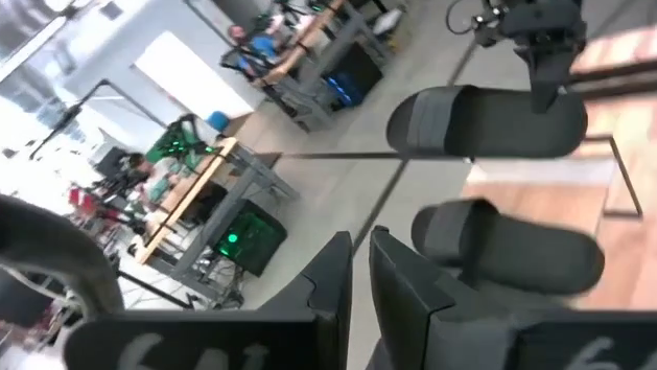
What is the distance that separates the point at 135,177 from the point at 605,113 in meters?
3.55

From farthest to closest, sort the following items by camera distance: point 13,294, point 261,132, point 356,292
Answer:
point 261,132
point 13,294
point 356,292

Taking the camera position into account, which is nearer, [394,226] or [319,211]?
[394,226]

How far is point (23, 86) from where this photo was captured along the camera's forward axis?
3754 mm

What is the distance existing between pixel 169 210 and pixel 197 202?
49.8 centimetres

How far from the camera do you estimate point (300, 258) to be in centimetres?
265.5

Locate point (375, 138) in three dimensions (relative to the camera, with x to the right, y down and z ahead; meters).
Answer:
(0.415, -0.411, 2.996)

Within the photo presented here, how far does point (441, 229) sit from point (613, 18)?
2.36 meters

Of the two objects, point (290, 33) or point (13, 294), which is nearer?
point (13, 294)

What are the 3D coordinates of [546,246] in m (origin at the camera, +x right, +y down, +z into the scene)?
(0.256, 0.071, 0.390)

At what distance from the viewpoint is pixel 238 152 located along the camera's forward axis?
297.5 cm

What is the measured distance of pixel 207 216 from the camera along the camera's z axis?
311.8cm

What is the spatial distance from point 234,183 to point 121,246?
1.12 m

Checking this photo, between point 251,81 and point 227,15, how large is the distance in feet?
2.81

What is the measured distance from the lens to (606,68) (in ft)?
2.27

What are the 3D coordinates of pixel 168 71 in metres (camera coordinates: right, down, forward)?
(-2.534, -1.798, 5.359)

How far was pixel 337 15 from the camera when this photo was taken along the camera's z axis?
13.020 ft

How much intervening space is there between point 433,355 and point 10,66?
14.605ft

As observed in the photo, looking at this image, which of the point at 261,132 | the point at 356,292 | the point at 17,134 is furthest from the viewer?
the point at 261,132

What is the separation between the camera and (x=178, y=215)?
2.71 meters

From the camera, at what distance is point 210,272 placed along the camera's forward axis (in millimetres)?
3046

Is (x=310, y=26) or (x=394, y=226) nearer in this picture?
(x=394, y=226)

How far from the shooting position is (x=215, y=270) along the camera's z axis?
3087mm
